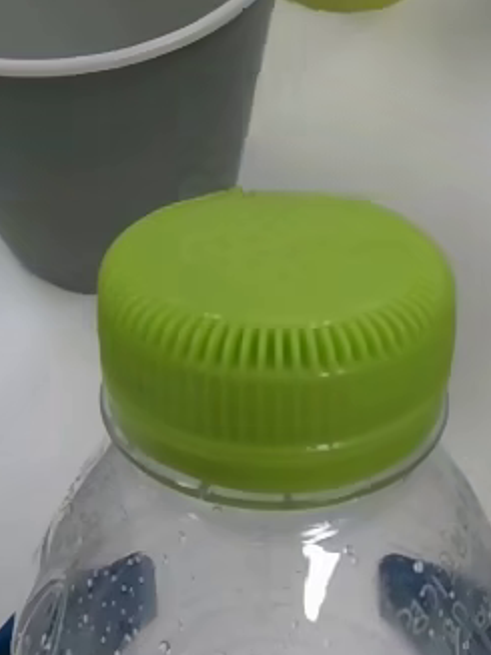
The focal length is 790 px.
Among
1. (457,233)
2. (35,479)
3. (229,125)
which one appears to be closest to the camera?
(229,125)

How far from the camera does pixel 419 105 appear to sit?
565 mm

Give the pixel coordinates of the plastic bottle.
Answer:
[277, 629]

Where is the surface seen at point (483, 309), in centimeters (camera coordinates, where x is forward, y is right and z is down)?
(50.0, 15.3, -1.2)

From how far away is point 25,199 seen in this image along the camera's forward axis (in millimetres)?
371

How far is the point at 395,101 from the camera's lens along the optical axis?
0.565m

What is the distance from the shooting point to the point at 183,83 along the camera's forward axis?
308mm

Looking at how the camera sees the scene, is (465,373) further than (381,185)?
No

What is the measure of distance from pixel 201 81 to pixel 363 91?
280 mm

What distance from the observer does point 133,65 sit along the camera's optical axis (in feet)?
0.918

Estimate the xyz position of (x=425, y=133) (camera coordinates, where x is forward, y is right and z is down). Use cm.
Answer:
(55.5, 12.8, -13.8)

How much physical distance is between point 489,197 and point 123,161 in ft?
0.960

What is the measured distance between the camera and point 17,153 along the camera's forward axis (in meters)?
0.328

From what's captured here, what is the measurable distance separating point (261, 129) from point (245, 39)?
22.9 centimetres

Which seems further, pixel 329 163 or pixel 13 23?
pixel 329 163

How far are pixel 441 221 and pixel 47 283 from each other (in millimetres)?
261

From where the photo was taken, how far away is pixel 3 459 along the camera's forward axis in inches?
17.70

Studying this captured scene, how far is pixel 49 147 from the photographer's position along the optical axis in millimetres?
321
